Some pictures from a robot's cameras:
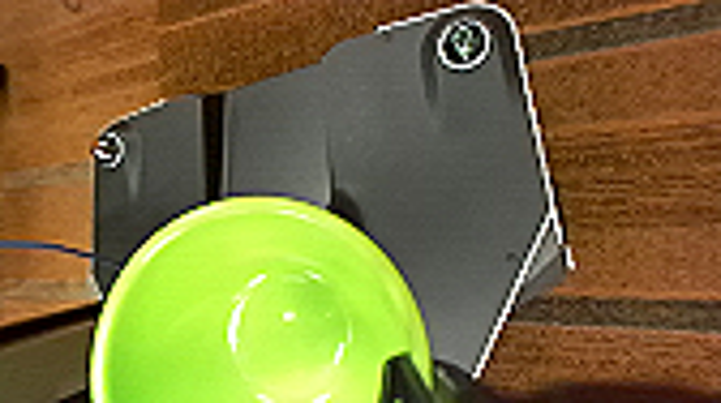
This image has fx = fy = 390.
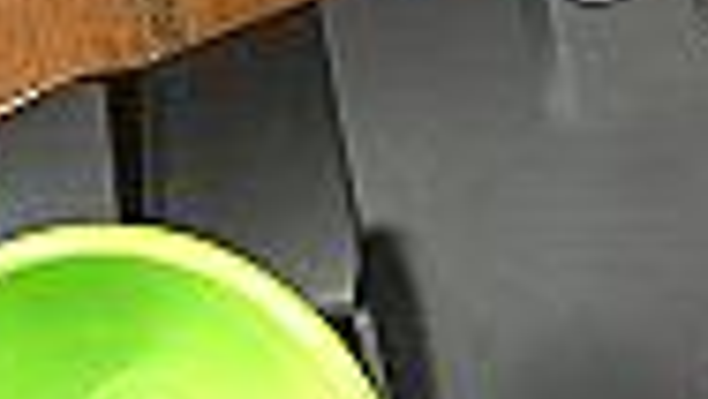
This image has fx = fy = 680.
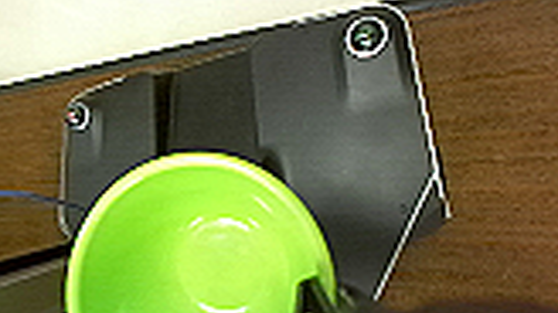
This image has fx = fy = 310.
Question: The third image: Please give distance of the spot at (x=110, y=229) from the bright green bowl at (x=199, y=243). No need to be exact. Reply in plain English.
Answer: I get 46 millimeters.

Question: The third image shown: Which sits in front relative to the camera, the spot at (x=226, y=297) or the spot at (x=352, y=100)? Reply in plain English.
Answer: That would be the spot at (x=226, y=297).

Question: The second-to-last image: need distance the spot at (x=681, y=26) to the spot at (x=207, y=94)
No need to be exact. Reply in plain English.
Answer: They're about 339 millimeters apart.

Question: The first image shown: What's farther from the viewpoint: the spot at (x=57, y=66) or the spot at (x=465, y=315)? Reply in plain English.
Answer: The spot at (x=57, y=66), it's more distant.

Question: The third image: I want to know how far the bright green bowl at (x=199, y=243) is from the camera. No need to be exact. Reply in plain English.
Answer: About 173 millimeters from the camera.

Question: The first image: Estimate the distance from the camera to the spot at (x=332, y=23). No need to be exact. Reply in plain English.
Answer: Depth: 772 millimeters.

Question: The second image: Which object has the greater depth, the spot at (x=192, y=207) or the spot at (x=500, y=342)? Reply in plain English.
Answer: That would be the spot at (x=192, y=207).

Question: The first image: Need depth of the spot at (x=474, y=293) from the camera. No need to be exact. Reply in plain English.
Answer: Depth: 385 millimeters.

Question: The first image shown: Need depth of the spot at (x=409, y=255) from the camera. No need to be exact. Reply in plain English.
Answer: That's 423 millimeters.

